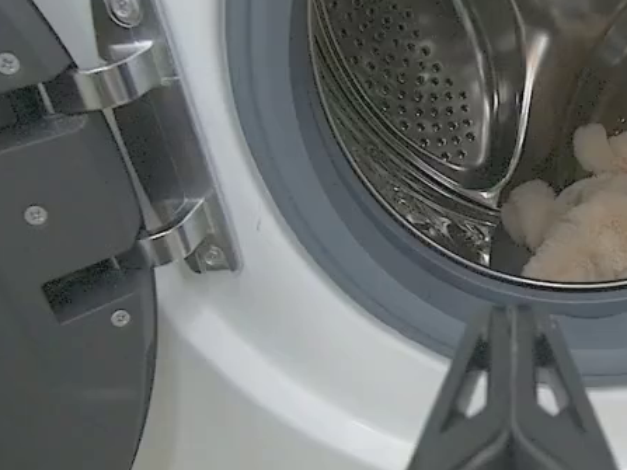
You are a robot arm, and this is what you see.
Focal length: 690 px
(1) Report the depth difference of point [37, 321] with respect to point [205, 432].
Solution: -10.8 centimetres
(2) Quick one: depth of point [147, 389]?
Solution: 35.8 centimetres
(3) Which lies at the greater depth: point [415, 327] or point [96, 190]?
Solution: point [415, 327]
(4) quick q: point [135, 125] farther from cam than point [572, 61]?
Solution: nope
